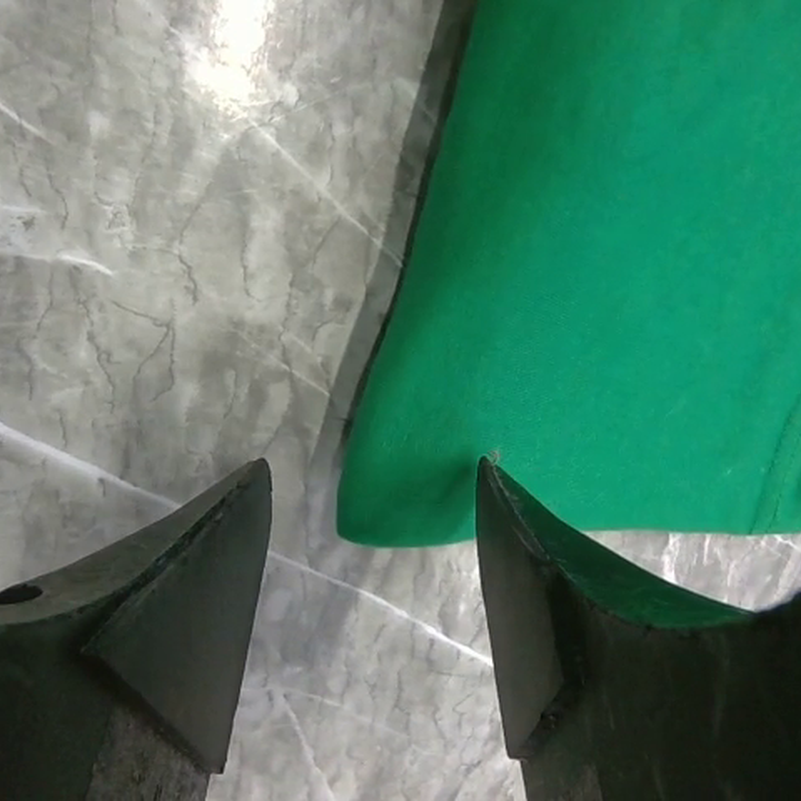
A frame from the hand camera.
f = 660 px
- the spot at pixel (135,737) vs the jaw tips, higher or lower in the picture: lower
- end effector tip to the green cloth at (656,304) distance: 93 mm
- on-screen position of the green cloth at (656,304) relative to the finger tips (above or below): above
